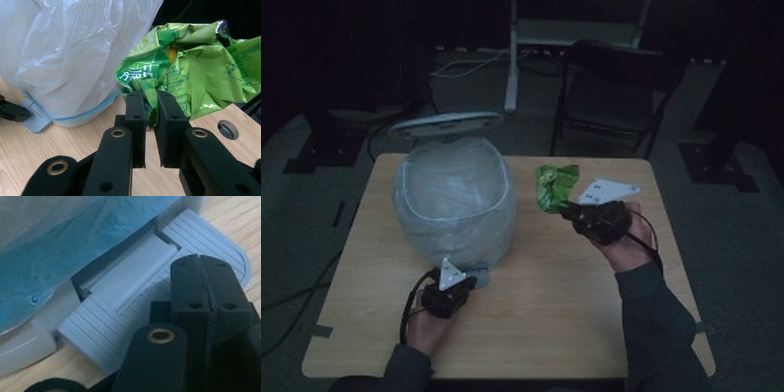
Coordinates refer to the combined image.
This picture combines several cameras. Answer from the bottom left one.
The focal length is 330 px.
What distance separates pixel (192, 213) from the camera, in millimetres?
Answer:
It's 129 mm away.
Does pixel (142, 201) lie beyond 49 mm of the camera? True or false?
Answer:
True.
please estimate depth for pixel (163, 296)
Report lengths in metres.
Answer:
0.115 m from the camera.
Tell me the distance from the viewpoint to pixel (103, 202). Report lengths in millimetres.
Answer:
I'd say 77 mm.
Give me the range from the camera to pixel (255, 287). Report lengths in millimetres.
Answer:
The depth is 127 mm.
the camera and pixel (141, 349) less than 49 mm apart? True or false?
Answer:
False.
